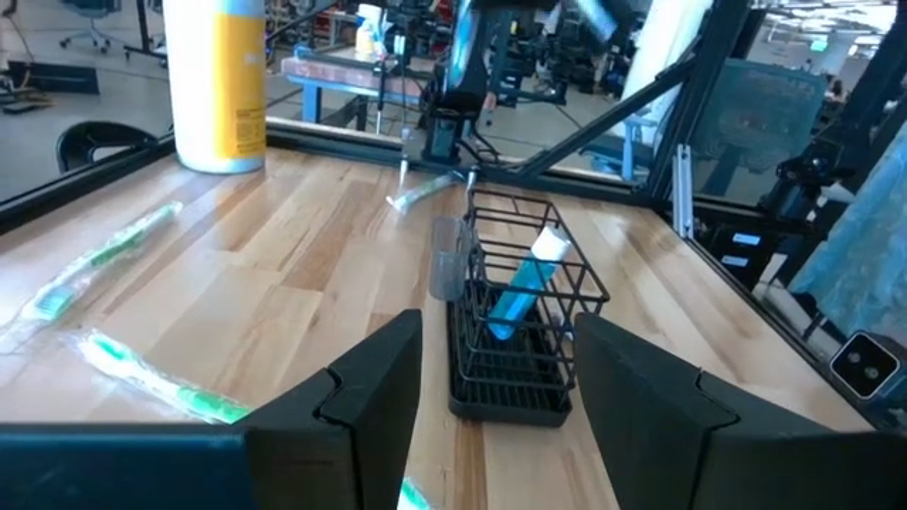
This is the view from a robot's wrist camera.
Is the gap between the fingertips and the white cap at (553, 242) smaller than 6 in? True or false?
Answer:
False
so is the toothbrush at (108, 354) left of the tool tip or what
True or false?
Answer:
True
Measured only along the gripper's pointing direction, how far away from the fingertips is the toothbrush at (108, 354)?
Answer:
Around 17.3 cm to go.
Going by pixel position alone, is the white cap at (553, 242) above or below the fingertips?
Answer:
In the 2D image, the white cap at (553, 242) is above the fingertips.
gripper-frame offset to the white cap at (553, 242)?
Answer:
Shift 6.1 cm right, 5.0 cm down and 23.0 cm forward.
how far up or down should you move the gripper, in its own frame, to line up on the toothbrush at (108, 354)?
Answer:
Move the gripper 11.3 cm down.
